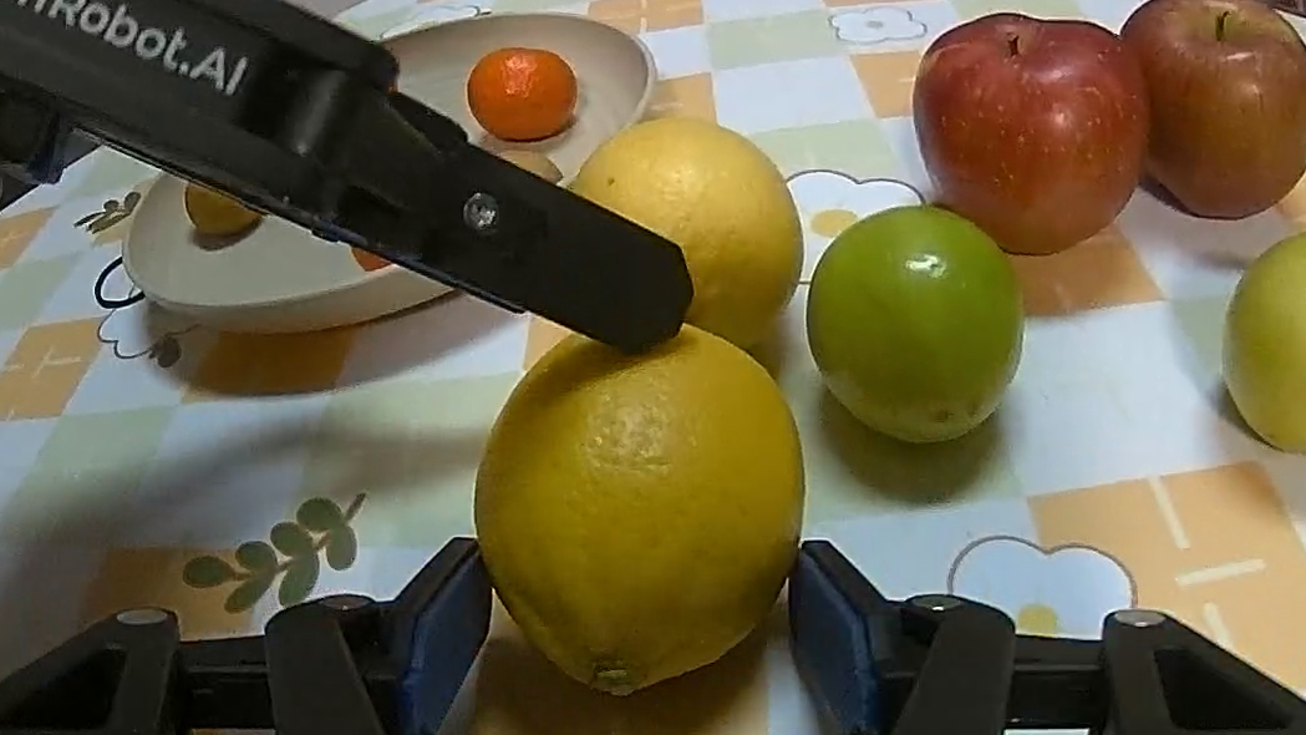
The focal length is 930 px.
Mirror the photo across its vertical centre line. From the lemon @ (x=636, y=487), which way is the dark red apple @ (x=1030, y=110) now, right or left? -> left
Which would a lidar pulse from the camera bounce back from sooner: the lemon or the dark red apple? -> the lemon
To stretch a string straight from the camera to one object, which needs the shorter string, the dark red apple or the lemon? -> the lemon
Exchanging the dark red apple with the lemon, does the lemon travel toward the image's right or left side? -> right
